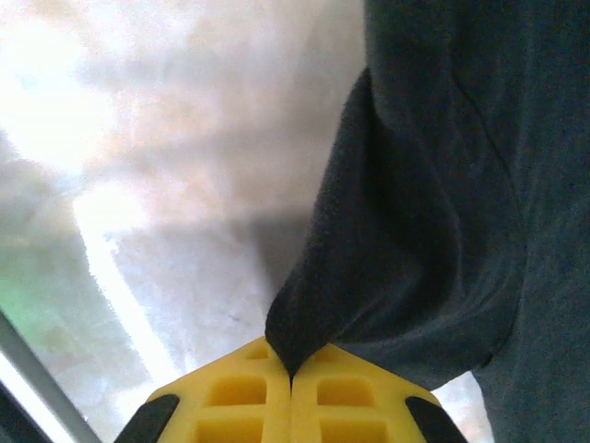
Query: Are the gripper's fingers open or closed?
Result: The gripper's fingers are closed together.
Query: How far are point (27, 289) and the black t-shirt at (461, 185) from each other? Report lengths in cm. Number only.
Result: 18.6
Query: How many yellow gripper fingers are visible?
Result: There are two yellow gripper fingers visible.
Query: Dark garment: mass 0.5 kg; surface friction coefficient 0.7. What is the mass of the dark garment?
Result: The dark garment has a mass of 0.5 kg.
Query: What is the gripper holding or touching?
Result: The edge of a dark piece of clothing
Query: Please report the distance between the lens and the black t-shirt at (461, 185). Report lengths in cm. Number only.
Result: 16.8
